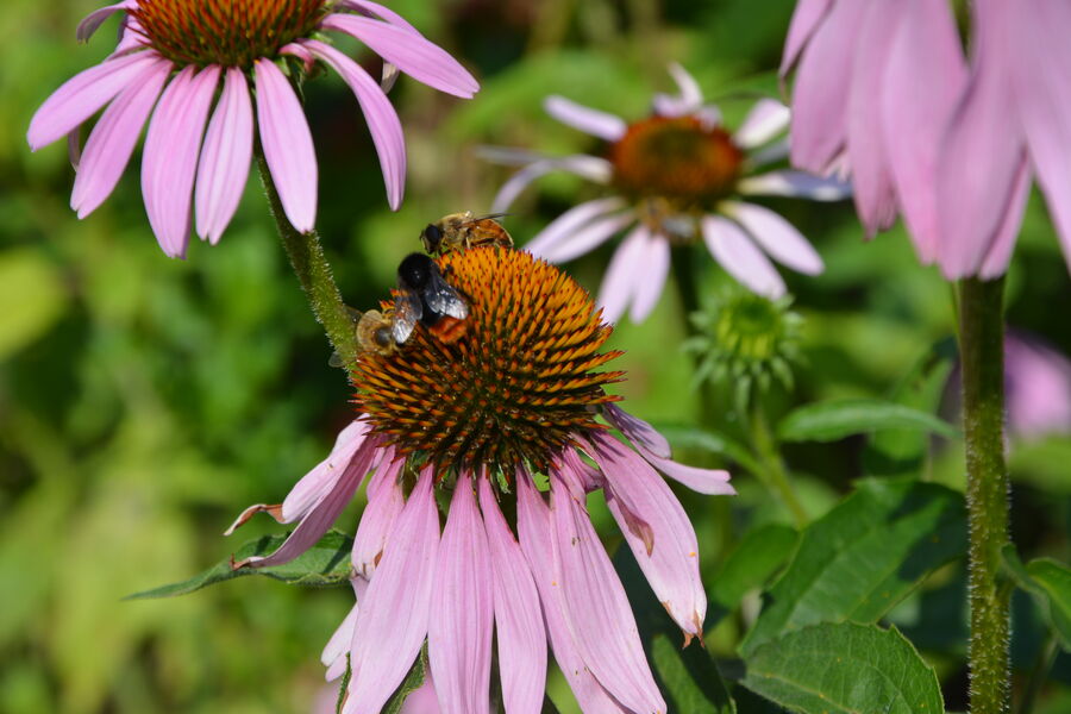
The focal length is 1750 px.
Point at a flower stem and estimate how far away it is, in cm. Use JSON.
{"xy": [312, 274], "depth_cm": 23.9}
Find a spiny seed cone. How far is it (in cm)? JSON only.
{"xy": [494, 368], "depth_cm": 25.2}
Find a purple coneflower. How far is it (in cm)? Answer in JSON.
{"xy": [674, 196], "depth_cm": 41.5}
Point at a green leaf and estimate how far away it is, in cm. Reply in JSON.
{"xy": [293, 571], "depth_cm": 23.8}
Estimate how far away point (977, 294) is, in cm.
21.6
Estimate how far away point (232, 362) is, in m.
0.535
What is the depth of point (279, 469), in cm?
51.3
